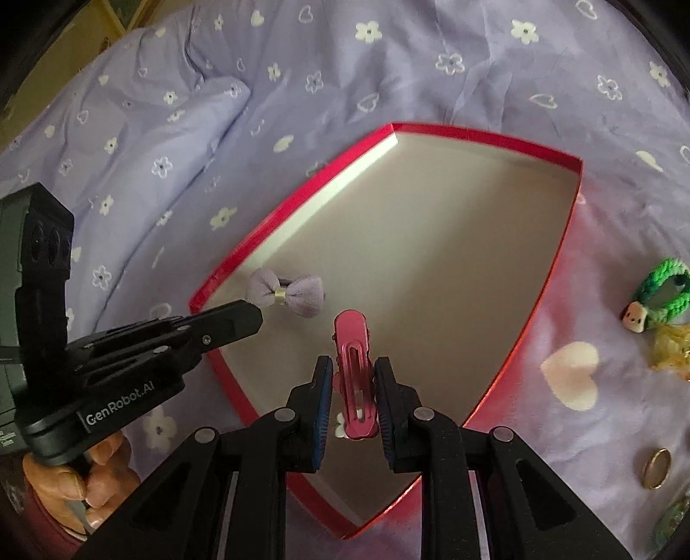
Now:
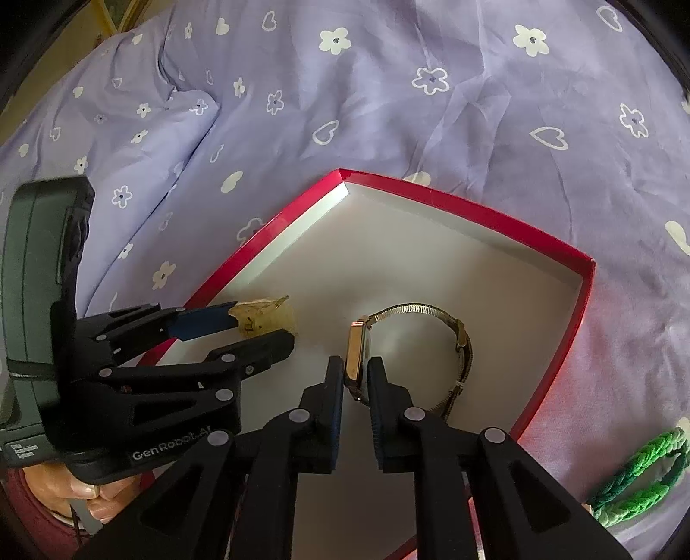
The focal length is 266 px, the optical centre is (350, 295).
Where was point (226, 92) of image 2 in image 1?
[259, 77]
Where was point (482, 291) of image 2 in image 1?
[513, 185]
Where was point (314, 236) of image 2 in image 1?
[378, 167]
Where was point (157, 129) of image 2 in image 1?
[194, 109]
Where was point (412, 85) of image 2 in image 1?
[436, 68]
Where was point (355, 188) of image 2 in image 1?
[405, 136]
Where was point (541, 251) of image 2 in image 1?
[547, 161]
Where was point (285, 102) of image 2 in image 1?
[324, 82]
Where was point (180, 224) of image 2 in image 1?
[233, 181]
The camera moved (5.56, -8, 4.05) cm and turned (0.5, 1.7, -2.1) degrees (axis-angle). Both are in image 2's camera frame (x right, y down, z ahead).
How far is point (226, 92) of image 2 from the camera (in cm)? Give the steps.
Match in image 1: (259, 77)
Lens distortion: too large to triangulate
Estimated depth ~ 37.6 cm
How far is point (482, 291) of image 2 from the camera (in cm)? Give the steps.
Match in image 1: (513, 185)
Lens distortion: too large to triangulate
Estimated depth ~ 13.6 cm
